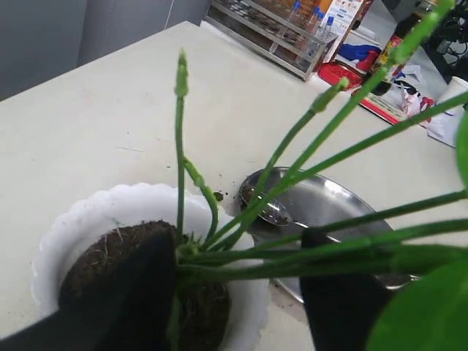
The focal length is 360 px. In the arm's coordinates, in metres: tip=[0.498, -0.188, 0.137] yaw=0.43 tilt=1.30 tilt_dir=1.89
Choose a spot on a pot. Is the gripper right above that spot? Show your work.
Pot: pixel (81, 219)
Spot straight below the gripper: below the image
Error right in the image ≈ -0.060 m
Error up in the image ≈ 0.067 m
Image right, in the arm's axes = (cos(yaw), sin(yaw)) = (cos(0.43), sin(0.43)) = (0.909, 0.417)
Image up, in the arm's axes = (-sin(yaw), cos(yaw)) = (-0.417, 0.909)
Move = error right × image right + error up × image up = -0.060 × (0.909, 0.417) + 0.067 × (-0.417, 0.909) = (-0.082, 0.036) m
Goal = tip + move = (0.498, -0.188) + (-0.082, 0.036) = (0.416, -0.152) m
Distance to move = √((-0.082)² + 0.036²) = 0.090 m
Lined up (within 0.02 m)? 0.090 ≥ 0.02, so no
